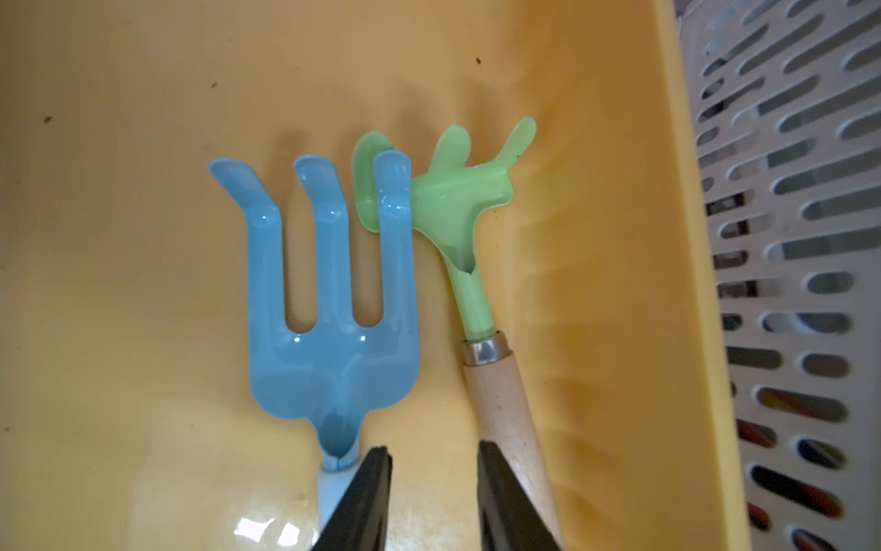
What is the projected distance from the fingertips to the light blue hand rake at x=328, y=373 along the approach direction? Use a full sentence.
The approach-axis offset between the TCP and the light blue hand rake at x=328, y=373 is 1.2 in.
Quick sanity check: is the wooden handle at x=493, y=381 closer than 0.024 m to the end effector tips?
no
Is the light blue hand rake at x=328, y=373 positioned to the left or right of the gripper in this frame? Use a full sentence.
With the gripper as reference, the light blue hand rake at x=328, y=373 sits to the left.
